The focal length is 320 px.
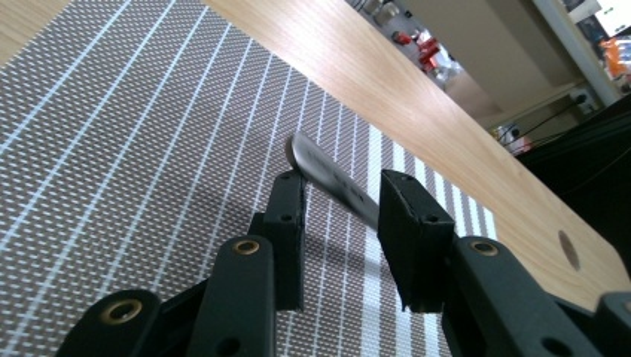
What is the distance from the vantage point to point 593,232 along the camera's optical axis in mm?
483

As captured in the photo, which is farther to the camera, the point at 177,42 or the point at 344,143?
the point at 344,143

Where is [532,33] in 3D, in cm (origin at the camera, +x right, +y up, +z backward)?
(92.9, 62.5, -137.6)

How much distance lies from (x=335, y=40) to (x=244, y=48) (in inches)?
3.34

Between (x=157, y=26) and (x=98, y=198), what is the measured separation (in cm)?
8.2

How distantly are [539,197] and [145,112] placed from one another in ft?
1.410

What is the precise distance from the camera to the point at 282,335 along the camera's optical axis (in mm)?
118

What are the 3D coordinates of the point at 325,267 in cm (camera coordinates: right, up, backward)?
(0.4, -4.0, -14.5)

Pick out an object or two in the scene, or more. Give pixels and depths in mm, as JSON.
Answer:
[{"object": "striped placemat", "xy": [133, 149], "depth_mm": 113}]

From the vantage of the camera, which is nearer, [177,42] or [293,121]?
[177,42]

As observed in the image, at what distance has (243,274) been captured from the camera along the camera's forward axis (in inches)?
2.43

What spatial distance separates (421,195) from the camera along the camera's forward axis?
90 millimetres

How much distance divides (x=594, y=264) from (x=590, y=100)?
5.091ft

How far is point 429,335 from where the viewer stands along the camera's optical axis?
0.555 feet

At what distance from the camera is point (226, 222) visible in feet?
0.409

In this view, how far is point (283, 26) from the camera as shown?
0.197m

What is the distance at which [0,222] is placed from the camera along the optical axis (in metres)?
0.085

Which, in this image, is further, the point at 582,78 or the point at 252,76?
the point at 582,78
